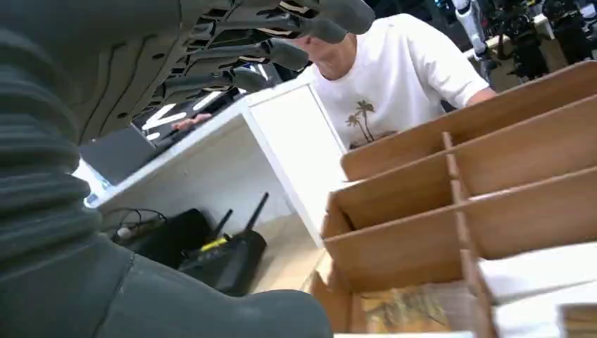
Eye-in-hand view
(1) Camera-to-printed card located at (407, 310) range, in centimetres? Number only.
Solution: 20.1
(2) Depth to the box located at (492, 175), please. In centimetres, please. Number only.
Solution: 20.7
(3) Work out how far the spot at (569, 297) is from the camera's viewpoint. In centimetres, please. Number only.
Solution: 13.8
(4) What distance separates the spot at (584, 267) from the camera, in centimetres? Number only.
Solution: 14.3
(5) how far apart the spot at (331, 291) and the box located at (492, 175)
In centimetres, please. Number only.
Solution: 13.8
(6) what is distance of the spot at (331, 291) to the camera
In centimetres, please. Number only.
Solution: 22.1
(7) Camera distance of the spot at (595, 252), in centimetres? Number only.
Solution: 14.6
